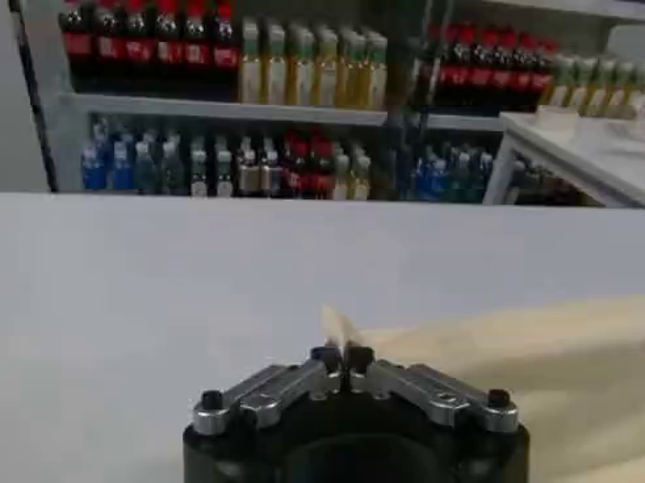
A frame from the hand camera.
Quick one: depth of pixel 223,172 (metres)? 1.30 meters
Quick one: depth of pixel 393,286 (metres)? 0.42 meters
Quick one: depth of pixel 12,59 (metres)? 1.55 meters
